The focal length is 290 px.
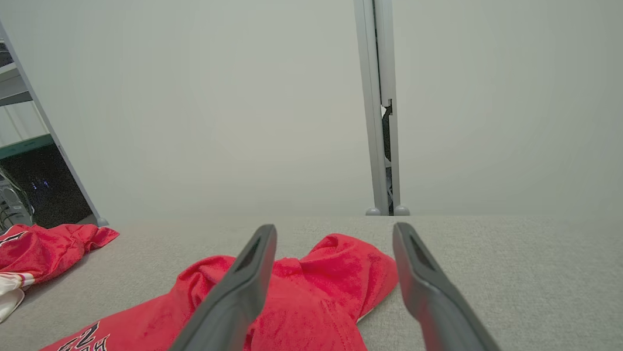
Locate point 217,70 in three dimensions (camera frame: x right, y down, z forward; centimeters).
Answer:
(-22.3, -25.0, 70.9)

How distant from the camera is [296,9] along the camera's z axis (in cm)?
61.2

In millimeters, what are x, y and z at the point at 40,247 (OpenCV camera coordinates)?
(-384, 102, 419)

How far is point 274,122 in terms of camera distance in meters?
0.723

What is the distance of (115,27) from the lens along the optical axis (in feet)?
2.408

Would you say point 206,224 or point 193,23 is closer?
point 206,224

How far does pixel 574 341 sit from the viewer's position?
202 mm

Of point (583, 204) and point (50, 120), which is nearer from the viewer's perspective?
point (583, 204)

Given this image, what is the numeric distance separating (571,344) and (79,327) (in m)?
0.461

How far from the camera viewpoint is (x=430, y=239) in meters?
0.358

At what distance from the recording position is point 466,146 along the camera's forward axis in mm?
627

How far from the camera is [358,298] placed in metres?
0.246

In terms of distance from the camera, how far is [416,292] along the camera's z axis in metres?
0.080

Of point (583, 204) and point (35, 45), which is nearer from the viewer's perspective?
point (583, 204)

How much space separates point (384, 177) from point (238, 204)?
0.424m

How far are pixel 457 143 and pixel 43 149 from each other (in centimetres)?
162.2

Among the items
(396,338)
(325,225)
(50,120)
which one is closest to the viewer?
(396,338)

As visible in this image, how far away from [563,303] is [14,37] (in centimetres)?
131.2

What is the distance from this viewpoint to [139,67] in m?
0.760

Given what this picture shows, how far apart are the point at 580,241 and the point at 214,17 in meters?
0.768

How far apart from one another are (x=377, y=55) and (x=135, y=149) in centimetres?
72.3

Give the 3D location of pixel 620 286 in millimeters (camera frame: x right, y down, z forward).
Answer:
(290, 104, 243)

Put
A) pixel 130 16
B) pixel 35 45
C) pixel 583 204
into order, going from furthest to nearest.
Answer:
pixel 35 45 → pixel 130 16 → pixel 583 204
